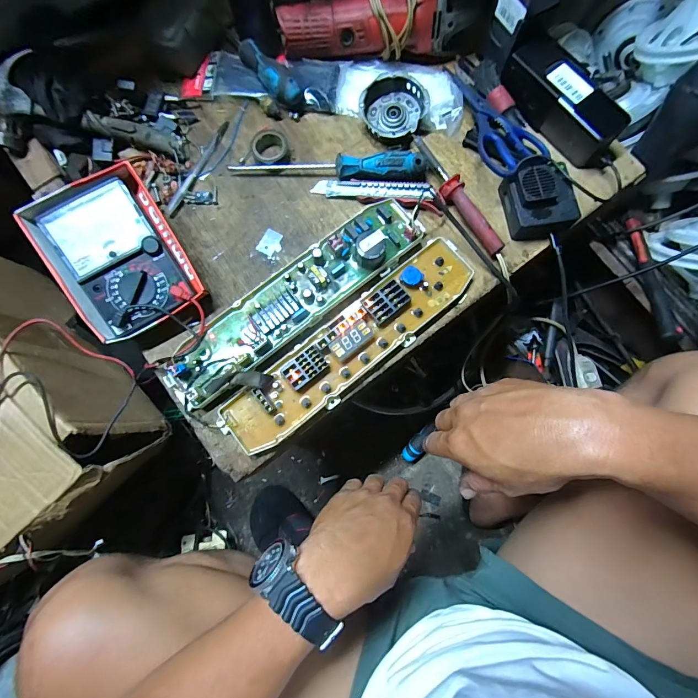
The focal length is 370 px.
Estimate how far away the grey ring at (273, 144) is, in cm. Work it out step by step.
Opposite edges: (250, 146), (289, 146)
Physical span parallel to the image plane ≈ 5.0 cm
Span in pixels = 289 - 250 = 39 px
Distance = focal length · physical span / span in pixels = 370 · 5.0 / 39 = 47.4 cm
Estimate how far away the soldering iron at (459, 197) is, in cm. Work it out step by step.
Opposite edges: (418, 136), (496, 255)
Physical span parallel to the image plane ≈ 17.8 cm
Span in pixels = √((496 - 418)² + (255 - 136)²) = 142 px
Distance = focal length · physical span / span in pixels = 370 · 17.8 / 142 = 46.4 cm
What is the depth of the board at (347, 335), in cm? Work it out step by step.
Opposite edges: (236, 442), (464, 258)
Physical span parallel to the image plane ≈ 34.1 cm
Span in pixels = √((464 - 236)² + (442 - 258)²) = 293 px
Distance = focal length · physical span / span in pixels = 370 · 34.1 / 293 = 43.1 cm
